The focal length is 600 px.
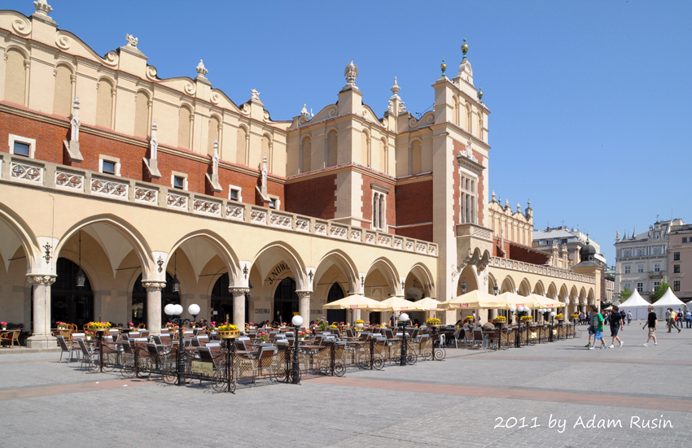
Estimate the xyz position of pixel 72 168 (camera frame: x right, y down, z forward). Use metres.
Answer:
(-8.49, -1.72, 18.55)

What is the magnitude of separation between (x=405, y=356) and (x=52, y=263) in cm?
1082

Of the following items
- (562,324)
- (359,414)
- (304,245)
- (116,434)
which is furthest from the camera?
(562,324)

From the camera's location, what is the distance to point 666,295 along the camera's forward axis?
4978 centimetres

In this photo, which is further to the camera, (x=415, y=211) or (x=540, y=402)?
(x=415, y=211)

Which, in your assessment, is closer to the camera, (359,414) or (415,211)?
(359,414)

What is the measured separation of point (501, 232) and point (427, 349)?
3749 cm

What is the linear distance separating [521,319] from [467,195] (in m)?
9.04

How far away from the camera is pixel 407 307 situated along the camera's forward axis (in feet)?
81.3

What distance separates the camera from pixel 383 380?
13812 millimetres

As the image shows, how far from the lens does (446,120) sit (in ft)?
116

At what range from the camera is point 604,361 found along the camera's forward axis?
17.9 meters

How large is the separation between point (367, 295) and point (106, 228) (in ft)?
56.5

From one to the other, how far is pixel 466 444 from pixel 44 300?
1466cm

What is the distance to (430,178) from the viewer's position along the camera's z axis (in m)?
35.9

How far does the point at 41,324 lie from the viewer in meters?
17.8

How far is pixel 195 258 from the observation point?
2719 centimetres

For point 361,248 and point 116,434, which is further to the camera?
point 361,248

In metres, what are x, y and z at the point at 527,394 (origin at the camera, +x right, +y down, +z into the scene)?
(3.39, 3.19, 11.13)

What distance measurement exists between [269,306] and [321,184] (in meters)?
7.79

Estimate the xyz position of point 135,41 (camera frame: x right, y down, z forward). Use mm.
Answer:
(-9836, -8524, 27891)

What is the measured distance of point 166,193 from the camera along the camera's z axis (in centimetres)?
2112

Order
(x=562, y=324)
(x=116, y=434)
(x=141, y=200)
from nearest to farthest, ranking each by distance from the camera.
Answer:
(x=116, y=434) → (x=141, y=200) → (x=562, y=324)
